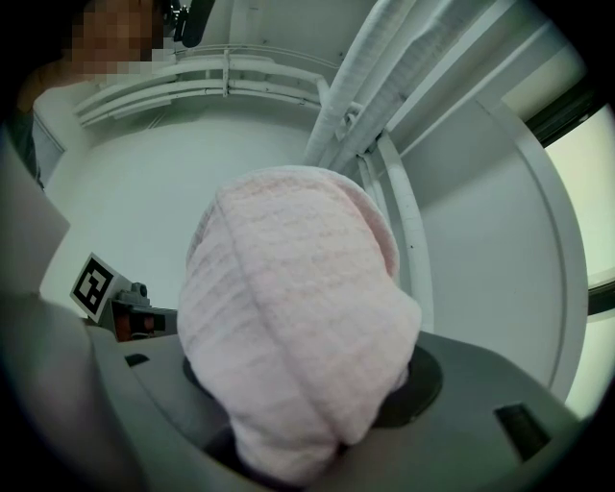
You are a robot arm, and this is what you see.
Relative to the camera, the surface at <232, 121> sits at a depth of 40.9 inches.
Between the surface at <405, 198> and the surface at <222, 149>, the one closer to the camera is the surface at <405, 198>.
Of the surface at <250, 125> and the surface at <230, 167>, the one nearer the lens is the surface at <230, 167>.
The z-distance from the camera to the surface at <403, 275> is 23.6 inches.
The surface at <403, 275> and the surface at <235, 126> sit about 67.6 inches from each other.
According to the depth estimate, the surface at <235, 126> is 40.6 inches from the camera.
